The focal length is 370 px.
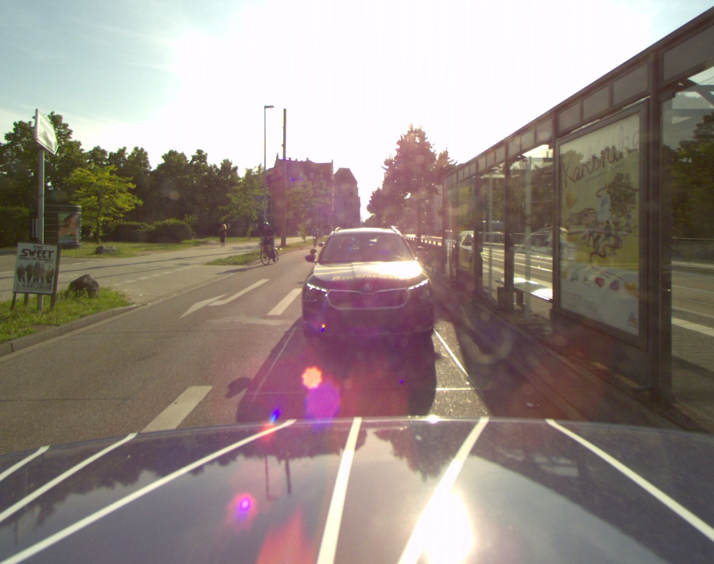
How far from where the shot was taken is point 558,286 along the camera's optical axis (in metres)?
3.86

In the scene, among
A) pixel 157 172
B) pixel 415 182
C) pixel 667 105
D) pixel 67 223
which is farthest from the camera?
pixel 157 172

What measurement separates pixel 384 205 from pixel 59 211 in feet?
77.1

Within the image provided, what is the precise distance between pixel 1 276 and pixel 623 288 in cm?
1568

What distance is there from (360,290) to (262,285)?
732 cm

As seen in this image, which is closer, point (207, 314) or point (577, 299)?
point (577, 299)

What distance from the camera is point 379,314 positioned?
14.3ft

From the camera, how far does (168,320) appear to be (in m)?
7.33

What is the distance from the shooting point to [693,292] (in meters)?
10.3

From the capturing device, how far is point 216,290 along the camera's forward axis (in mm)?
10533

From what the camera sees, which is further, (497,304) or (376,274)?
(497,304)

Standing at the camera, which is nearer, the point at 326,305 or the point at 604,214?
the point at 604,214

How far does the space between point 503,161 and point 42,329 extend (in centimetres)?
771

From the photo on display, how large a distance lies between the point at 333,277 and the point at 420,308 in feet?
4.44

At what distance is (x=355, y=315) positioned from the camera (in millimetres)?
4634

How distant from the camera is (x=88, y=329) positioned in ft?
21.4

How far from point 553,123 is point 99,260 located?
62.0 feet

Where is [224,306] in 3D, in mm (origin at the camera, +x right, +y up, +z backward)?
(-2903, -495, -8435)

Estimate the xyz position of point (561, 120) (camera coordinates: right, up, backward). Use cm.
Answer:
(208, 164, -361)

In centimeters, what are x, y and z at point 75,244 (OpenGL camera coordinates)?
(-1637, 229, -2186)

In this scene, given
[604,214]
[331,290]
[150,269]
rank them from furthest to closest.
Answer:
[150,269]
[331,290]
[604,214]

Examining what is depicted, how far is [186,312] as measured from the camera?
7926 millimetres

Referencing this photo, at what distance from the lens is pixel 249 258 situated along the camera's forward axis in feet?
63.9
